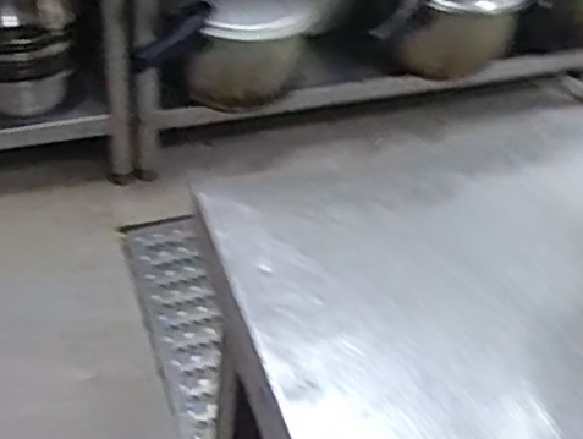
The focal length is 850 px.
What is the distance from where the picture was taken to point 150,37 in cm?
143.3

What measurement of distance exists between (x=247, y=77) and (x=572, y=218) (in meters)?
1.109

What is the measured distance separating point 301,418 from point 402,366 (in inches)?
2.70

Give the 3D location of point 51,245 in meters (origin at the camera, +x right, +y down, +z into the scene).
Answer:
(-0.464, 0.050, 1.629)

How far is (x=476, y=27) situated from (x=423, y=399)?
1396 mm

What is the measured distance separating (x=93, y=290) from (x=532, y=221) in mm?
1135

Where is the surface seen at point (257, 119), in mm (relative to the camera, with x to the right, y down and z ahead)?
(-73, -213, 1810)

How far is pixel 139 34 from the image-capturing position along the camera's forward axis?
1439 millimetres

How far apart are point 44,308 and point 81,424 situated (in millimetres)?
279

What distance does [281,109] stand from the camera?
1.778 metres

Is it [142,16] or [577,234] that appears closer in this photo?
[577,234]

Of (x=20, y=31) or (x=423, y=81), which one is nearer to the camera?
(x=20, y=31)

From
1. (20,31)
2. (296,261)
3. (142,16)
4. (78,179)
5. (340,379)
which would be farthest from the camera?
(78,179)

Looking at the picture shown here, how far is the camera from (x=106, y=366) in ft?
5.165

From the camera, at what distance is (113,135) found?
65.92 inches

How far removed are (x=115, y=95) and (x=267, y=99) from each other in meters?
0.319

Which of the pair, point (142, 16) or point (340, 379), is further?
point (142, 16)

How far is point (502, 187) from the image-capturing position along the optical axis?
0.640 meters

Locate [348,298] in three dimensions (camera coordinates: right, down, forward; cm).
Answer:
(3.6, 4.9, 53.2)

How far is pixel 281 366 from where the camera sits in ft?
1.613

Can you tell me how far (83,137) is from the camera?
1.658 meters

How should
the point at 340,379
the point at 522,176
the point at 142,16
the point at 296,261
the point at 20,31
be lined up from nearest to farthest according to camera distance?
the point at 340,379, the point at 296,261, the point at 522,176, the point at 142,16, the point at 20,31

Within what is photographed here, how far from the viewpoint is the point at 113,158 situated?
173.7 centimetres
